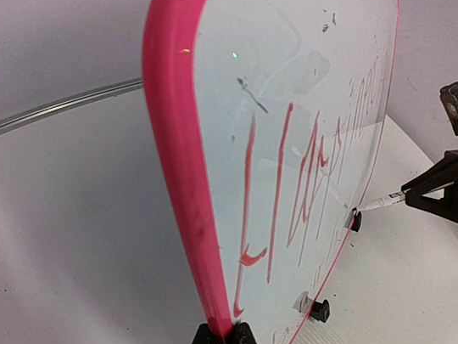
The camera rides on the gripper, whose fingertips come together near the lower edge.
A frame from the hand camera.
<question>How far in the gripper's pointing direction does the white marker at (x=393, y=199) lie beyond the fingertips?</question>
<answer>16.6 centimeters</answer>
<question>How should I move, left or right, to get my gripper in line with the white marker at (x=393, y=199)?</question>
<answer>Right</answer>
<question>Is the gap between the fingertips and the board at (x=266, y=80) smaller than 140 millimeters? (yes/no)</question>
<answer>Yes</answer>
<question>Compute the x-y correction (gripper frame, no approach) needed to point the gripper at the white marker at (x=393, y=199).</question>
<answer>16.7 centimeters to the right; 3.6 centimeters down</answer>
